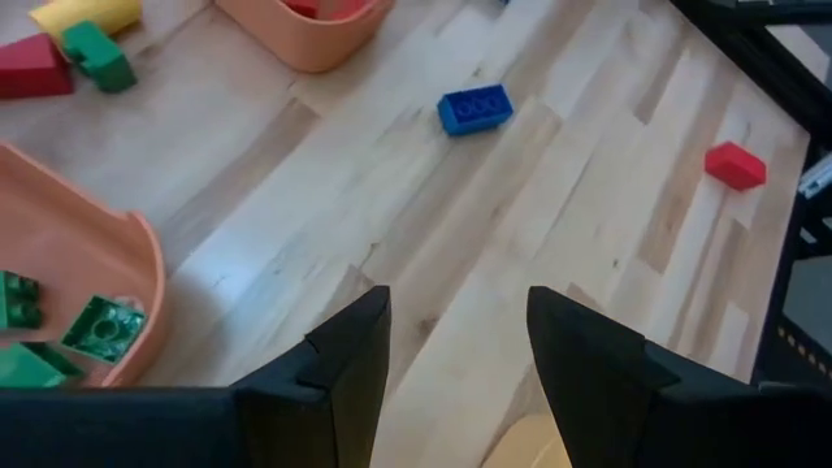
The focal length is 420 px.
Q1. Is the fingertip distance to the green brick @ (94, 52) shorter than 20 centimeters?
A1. no

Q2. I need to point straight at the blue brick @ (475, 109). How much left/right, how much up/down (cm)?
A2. right: 3.9 centimeters / up: 3.4 centimeters

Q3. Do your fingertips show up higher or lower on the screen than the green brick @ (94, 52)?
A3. lower

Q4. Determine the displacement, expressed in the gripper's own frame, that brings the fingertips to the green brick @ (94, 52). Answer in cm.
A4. left: 22.5 centimeters / up: 7.6 centimeters / forward: 20.1 centimeters

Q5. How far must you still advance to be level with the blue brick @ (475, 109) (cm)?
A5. 30.0 centimeters

